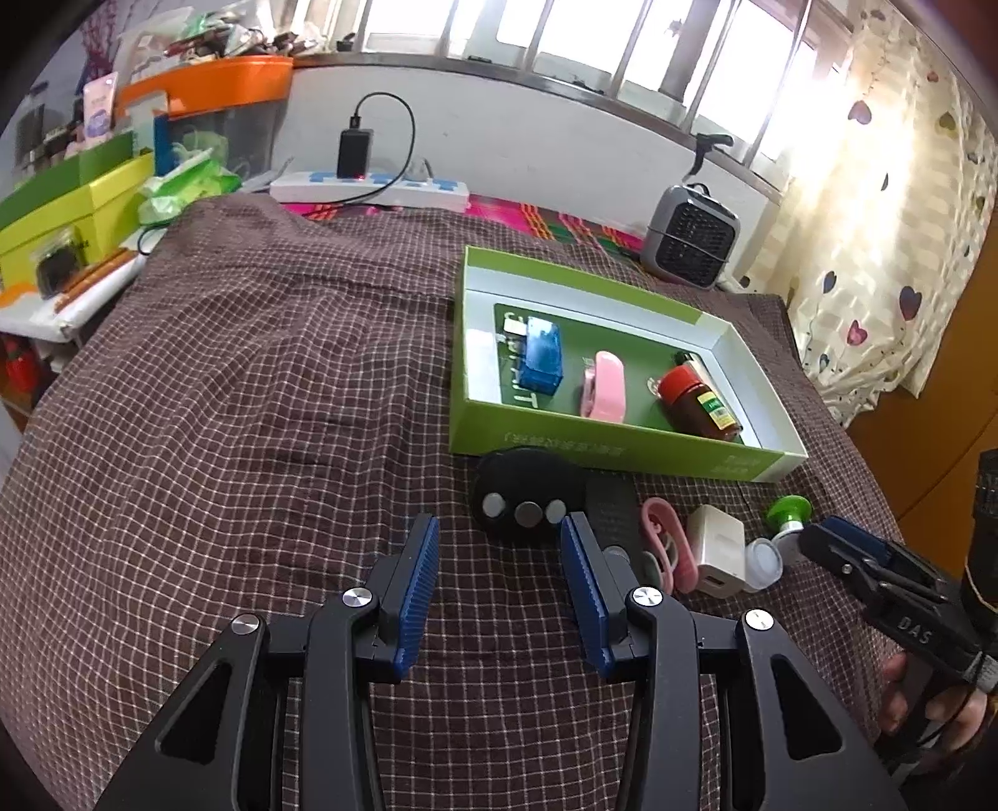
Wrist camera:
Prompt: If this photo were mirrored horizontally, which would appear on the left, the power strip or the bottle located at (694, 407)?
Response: the bottle

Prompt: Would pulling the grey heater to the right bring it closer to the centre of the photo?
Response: no

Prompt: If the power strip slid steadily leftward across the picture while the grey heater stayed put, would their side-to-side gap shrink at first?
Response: no

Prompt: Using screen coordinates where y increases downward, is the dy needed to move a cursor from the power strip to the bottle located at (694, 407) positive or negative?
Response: positive

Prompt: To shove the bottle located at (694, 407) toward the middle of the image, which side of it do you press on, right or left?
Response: right

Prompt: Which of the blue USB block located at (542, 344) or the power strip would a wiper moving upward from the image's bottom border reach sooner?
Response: the blue USB block

